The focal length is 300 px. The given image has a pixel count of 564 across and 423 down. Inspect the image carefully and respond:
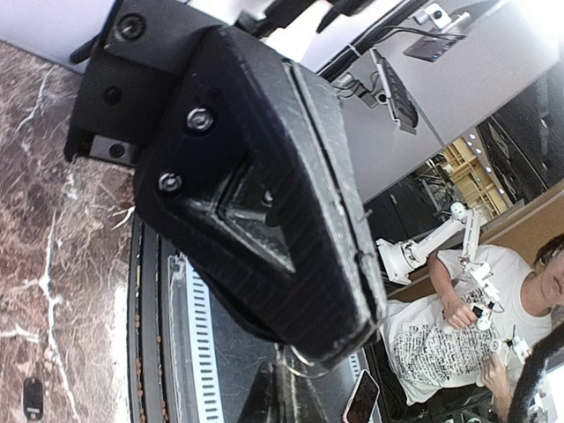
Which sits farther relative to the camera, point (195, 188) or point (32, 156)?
point (32, 156)

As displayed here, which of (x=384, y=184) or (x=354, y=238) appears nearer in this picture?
(x=354, y=238)

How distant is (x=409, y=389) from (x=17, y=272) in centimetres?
100.4

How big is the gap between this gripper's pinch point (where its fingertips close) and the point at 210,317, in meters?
0.357

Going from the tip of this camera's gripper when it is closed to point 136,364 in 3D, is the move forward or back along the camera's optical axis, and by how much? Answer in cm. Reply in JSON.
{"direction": "forward", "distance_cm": 21.7}

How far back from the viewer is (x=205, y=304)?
0.429m

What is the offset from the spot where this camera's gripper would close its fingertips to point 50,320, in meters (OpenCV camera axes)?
(-0.255, 0.067, 0.168)

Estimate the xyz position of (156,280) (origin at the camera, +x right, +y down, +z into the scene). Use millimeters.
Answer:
(-167, 96, 398)

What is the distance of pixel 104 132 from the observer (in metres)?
0.085

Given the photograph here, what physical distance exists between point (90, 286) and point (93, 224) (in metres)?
0.091

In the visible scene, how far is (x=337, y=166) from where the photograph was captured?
0.066 meters

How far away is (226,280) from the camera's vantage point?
70 mm

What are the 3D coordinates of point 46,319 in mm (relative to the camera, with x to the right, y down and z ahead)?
(-256, 119, 257)

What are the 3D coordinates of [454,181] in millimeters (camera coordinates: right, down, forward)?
(4040, -715, 5981)

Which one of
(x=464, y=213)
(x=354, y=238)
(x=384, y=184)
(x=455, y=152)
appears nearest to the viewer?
(x=354, y=238)

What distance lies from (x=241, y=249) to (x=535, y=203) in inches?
103.16

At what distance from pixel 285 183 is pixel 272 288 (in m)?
0.022

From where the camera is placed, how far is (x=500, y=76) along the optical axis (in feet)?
3.091

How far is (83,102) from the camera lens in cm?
7.6

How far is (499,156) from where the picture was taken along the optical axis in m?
4.862

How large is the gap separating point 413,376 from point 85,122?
3.213 feet

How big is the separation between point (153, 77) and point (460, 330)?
37.16 inches

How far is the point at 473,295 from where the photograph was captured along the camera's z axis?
0.730 meters

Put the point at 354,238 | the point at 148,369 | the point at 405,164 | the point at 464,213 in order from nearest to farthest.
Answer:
1. the point at 354,238
2. the point at 148,369
3. the point at 464,213
4. the point at 405,164

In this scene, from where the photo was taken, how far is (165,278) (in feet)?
1.333

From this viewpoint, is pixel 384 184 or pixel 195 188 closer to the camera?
pixel 195 188

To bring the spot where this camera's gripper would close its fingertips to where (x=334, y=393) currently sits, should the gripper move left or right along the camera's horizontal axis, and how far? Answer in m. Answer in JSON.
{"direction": "right", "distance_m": 0.112}
